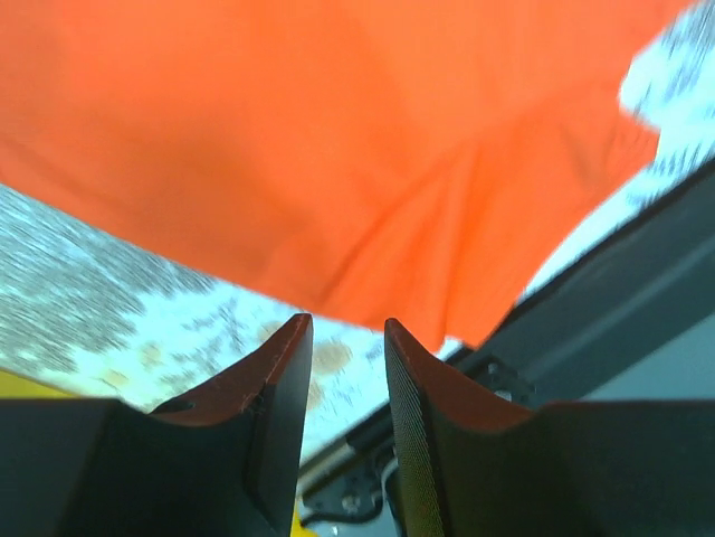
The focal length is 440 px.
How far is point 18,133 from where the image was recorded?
0.546 feet

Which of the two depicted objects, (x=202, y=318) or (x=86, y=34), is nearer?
(x=86, y=34)

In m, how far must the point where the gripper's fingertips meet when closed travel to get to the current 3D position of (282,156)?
0.09

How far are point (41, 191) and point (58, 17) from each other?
2.70 inches

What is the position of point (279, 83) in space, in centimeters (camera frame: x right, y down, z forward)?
(-2.7, -7.5, 17.3)

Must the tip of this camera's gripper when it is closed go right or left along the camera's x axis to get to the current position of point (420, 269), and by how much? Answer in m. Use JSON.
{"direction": "right", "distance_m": 0.039}

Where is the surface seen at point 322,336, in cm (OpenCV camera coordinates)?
(-1.5, 3.7, 25.6)

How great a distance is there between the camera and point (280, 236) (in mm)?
212

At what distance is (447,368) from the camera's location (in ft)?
0.32

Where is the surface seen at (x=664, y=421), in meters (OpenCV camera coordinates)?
(0.024, 0.011, 0.032)

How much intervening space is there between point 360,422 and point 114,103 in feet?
0.81

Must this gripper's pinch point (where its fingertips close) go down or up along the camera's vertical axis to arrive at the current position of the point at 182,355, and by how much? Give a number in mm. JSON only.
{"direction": "down", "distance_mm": 28}

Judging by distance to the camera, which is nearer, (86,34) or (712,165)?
(86,34)

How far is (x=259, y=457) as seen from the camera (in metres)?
0.06

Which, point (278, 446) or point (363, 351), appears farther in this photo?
point (363, 351)

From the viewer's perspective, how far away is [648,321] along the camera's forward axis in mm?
306

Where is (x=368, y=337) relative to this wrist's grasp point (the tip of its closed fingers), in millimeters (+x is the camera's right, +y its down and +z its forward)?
(13, 21, 113)

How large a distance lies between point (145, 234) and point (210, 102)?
68 mm

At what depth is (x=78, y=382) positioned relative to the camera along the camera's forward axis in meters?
0.24

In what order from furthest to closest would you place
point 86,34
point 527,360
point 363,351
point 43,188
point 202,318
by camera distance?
point 527,360
point 363,351
point 202,318
point 43,188
point 86,34

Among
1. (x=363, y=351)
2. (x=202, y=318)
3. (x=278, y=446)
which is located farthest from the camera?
(x=363, y=351)

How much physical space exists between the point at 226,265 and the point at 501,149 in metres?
0.14

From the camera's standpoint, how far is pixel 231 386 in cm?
8.4

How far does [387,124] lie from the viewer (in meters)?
0.19

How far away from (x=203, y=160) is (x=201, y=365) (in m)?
0.12

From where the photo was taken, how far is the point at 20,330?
0.22m

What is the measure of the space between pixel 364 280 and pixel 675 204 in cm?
18.5
